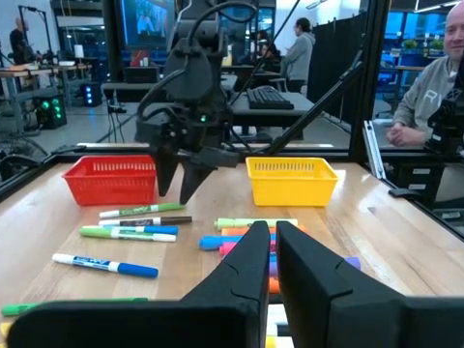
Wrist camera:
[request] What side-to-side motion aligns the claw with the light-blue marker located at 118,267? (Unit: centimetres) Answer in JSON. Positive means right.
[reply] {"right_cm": -15.1}
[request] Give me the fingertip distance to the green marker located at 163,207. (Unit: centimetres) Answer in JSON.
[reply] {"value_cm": 42.7}
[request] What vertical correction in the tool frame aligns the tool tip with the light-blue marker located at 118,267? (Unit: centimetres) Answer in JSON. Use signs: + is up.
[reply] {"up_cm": -16.8}
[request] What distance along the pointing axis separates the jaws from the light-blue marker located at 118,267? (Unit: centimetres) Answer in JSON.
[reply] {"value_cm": 20.9}
